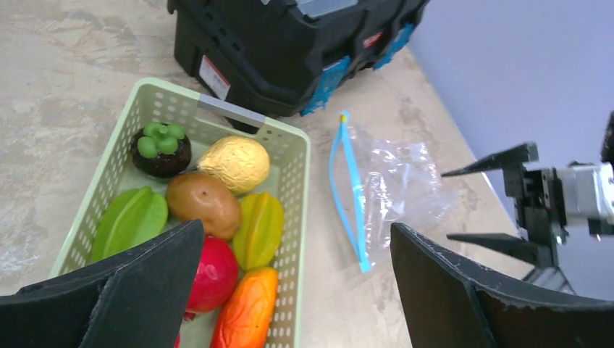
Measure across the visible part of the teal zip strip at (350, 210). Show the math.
Actual size ≈ 21.4 cm
Endpoints: (336, 134), (362, 272)
Size in the image = sqrt((362 - 336)^2 + (272 - 134)^2) = 140 px
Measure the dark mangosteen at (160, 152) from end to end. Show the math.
Actual size ≈ 6.1 cm
Endpoints: (158, 177), (164, 123)
Size in the image = sqrt((164 - 158)^2 + (177 - 123)^2) = 54 px
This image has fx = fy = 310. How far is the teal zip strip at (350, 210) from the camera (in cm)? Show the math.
Depth = focal length * actual size / size in the image = 310 * 21.4 / 140 = 47.4 cm
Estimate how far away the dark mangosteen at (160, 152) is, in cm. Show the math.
Depth = focal length * actual size / size in the image = 310 * 6.1 / 54 = 35.0 cm
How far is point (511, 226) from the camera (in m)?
0.697
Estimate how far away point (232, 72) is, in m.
0.372
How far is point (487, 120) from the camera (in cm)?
76.6
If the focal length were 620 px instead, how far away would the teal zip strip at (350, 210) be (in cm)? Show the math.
Depth = focal length * actual size / size in the image = 620 * 21.4 / 140 = 94.8 cm
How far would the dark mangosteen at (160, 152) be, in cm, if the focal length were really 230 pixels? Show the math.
Depth = focal length * actual size / size in the image = 230 * 6.1 / 54 = 26.0 cm
